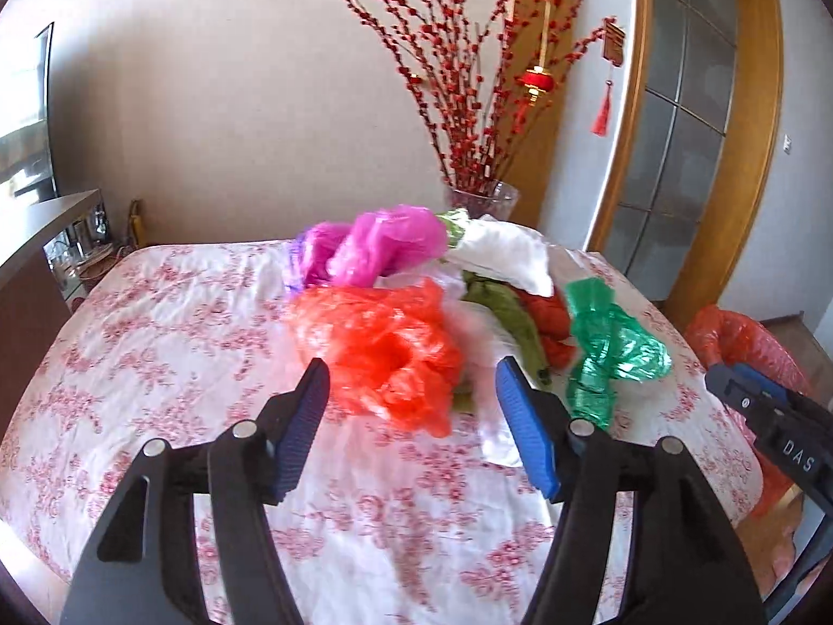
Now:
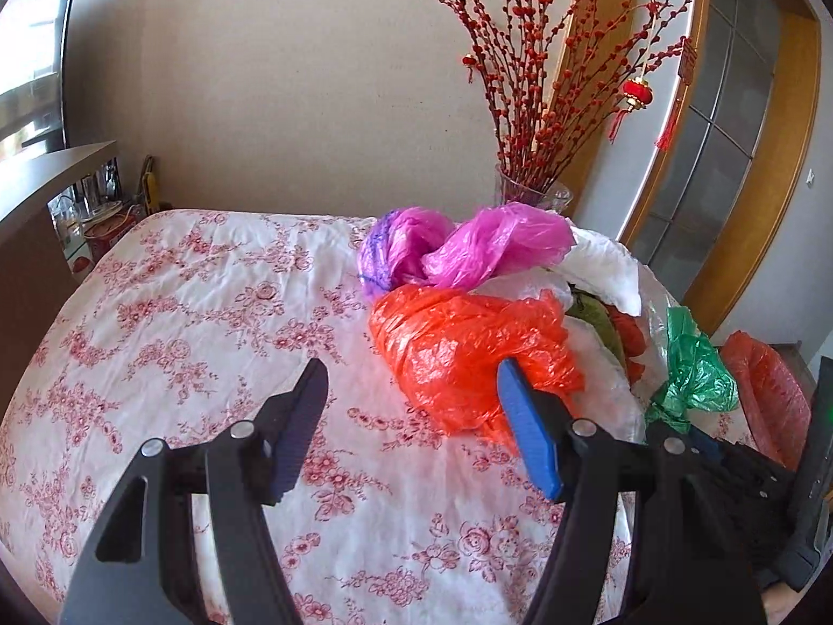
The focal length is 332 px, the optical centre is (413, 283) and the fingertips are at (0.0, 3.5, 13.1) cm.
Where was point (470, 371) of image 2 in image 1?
[350, 351]
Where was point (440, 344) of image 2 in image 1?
[322, 329]
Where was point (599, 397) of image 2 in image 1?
[490, 374]
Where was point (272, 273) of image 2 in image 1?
[223, 291]
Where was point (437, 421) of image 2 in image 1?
[342, 401]
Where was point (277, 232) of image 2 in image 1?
[231, 258]
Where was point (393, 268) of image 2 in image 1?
[306, 275]
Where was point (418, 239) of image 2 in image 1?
[323, 248]
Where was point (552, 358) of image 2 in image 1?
[418, 335]
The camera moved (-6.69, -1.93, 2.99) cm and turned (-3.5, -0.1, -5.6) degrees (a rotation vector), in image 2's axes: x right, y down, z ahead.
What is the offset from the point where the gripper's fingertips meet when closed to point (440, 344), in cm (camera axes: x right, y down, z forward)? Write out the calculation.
Match in image 1: (322, 329)
Lens distortion: small
With the camera's turn undone = (322, 329) rotated by (3.5, 0.1, 5.6) degrees = (320, 300)
Parallax in x = 320 - 440 = -120 px
Pixels from centre = 320 - 413 = -93 px
Depth = (focal length · move right - pixels from centre · move ahead) / parallax = (332 · (-6.69) - (-93) · 2.99) / (-120) = (-2221.08 - (-278.07)) / (-120) = -1943.01 / (-120) = 16.2 cm
Right of the camera = (x - centre x) · depth / focal length = (440 - 413) · 16.2 / 332 = 1.3 cm
Down from the camera = (y - centre y) · depth / focal length = (344 - 283) · 16.2 / 332 = 3.0 cm
Offset = (right, down, depth) - fingertips = (1.3, 3.0, 16.2) - (0.0, 3.5, 13.1) = (1.3, -0.5, 3.1) cm
Between the fingers? no
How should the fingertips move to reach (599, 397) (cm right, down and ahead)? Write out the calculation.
Match in image 1: (490, 374)
Lens distortion: too large to triangulate
Estimated depth ≈ 16.1 cm
Right of the camera ≈ 10.8 cm
Down from the camera ≈ 6.5 cm
Offset = (right, down, depth) - fingertips = (10.8, 6.5, 16.1) - (0.0, 3.5, 13.1) = (10.8, 3.0, 3.0) cm
Between the fingers? no
